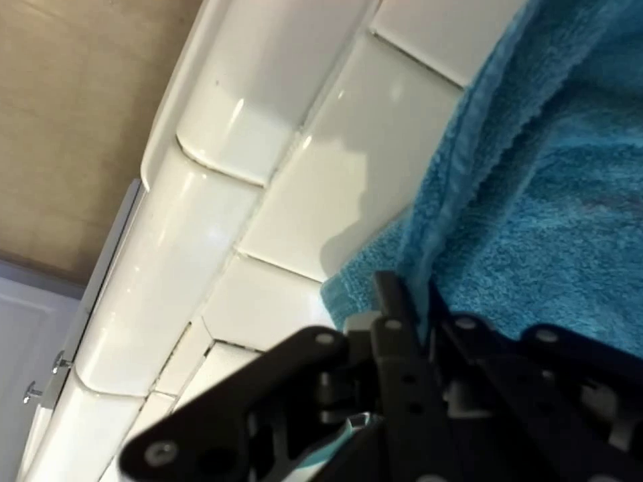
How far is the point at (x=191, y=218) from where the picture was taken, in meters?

about 0.212 m

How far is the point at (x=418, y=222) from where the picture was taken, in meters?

about 0.162 m

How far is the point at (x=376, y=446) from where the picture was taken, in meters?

about 0.087 m

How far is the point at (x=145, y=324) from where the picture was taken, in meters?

about 0.247 m

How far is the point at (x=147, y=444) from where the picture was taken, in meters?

about 0.086 m

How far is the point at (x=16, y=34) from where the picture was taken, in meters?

about 1.010 m

